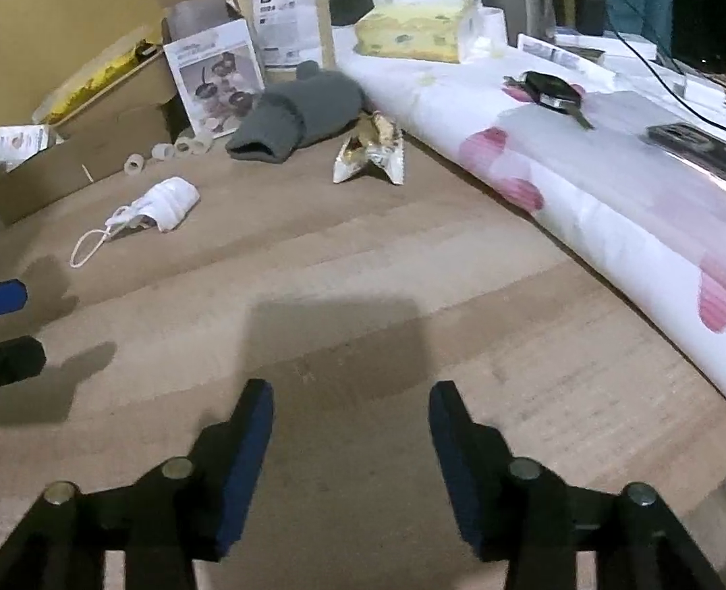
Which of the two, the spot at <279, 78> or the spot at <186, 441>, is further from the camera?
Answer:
The spot at <279, 78>
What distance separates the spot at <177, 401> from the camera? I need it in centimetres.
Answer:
Around 19.3 cm
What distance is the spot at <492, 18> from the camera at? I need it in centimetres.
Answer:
Around 42.1 cm
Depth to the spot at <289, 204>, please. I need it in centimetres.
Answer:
Around 30.1 cm
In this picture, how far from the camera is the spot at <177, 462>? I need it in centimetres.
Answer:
Around 7.7 cm
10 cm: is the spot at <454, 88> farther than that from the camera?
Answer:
Yes
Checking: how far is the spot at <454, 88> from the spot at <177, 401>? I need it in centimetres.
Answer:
Around 30.1 cm
